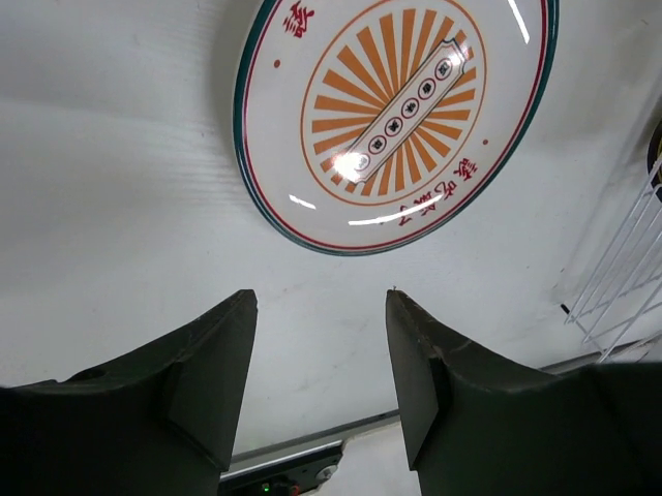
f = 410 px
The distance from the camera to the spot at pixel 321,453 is 45.9 centimeters.
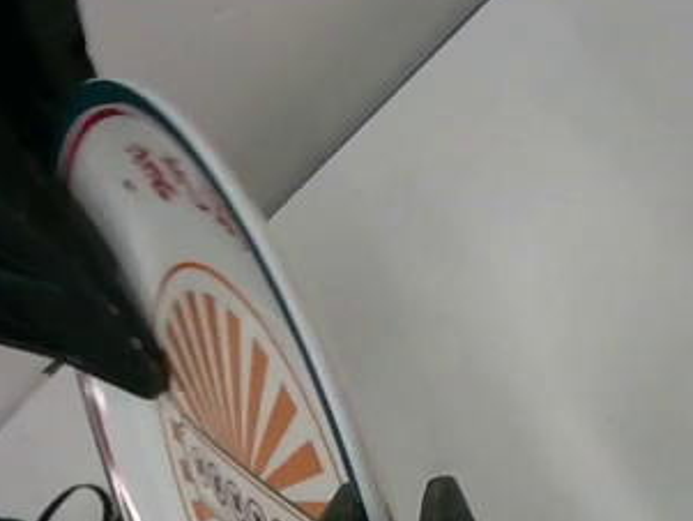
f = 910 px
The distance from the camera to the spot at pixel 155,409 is 24.4 centimeters.
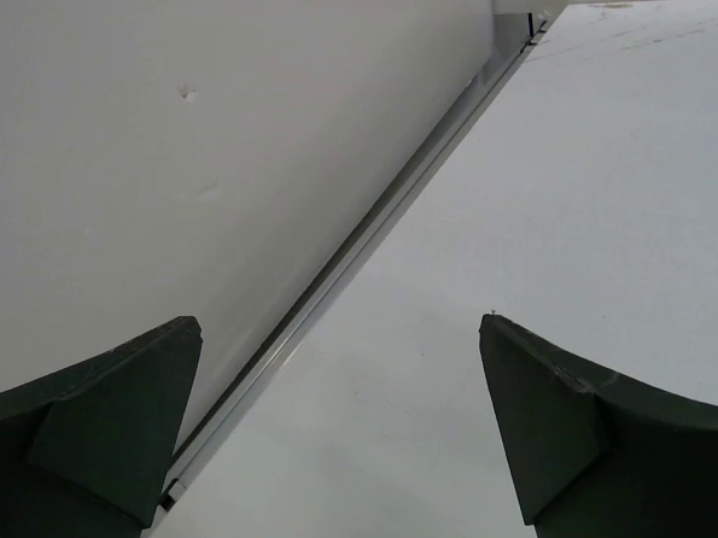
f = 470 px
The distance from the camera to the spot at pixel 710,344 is 25.2 centimeters.
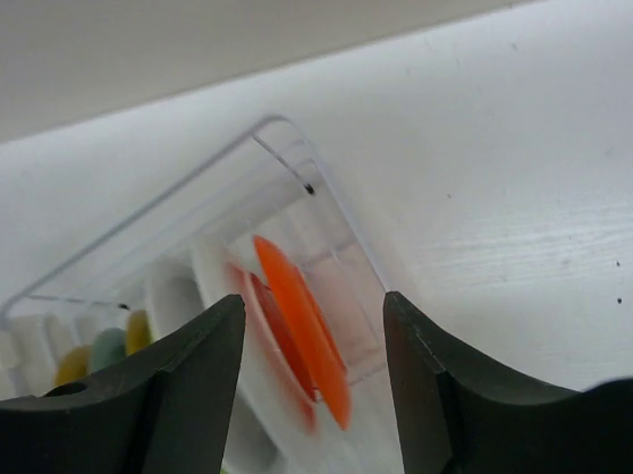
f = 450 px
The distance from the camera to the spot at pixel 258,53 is 41.3 centimeters.
